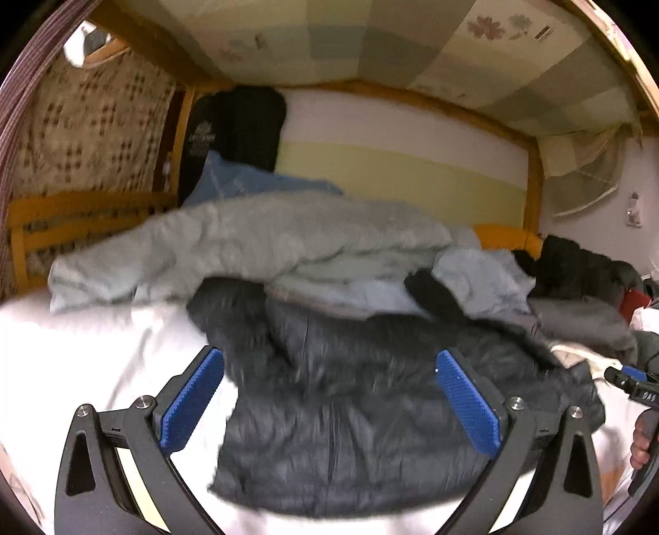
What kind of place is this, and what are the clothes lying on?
The clothes are lying on a bed with a white sheet and a wooden frame.
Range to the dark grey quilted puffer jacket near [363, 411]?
23.1 centimetres
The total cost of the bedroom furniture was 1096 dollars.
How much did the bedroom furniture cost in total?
The bedroom furniture cost 1096 dollars in total.
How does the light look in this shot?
The light is bright and fairly even, with the white sheet at the left looking washed out.
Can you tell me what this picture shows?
A gripper with blue pads reaches toward a dark puffy jacket spread out in front of a rumpled grey cover and other piled fabrics, with a patterned cloth hanging overhead.
